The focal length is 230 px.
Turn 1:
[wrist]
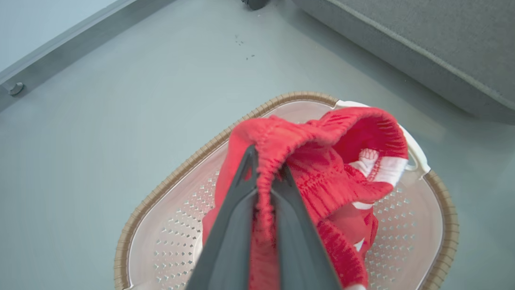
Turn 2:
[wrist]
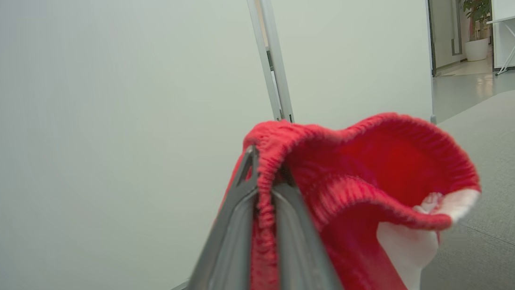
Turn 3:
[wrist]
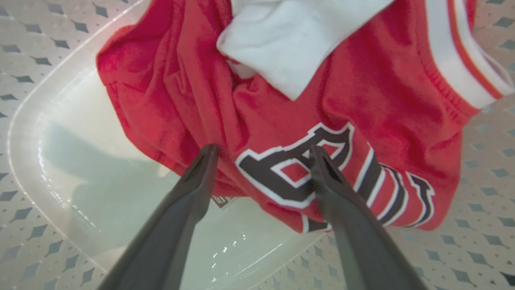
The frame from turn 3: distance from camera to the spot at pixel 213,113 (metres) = 0.105
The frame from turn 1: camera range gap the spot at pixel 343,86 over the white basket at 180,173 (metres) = 0.216
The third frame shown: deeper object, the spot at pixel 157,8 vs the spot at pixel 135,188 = spot at pixel 135,188
